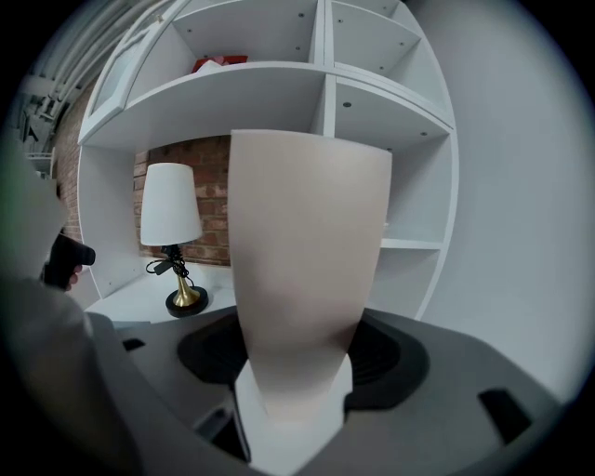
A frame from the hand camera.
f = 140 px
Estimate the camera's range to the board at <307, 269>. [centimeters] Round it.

The camera is 5cm from the board at <307, 269>.

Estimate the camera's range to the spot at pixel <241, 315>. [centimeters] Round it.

The camera is 5cm from the spot at pixel <241, 315>.

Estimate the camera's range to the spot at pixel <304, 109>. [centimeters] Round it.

The camera is 24cm from the spot at pixel <304, 109>.

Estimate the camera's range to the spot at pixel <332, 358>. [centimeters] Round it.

The camera is 7cm from the spot at pixel <332, 358>.

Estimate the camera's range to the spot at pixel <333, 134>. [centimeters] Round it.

The camera is 16cm from the spot at pixel <333, 134>.

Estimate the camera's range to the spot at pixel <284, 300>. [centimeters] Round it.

The camera is 5cm from the spot at pixel <284, 300>.

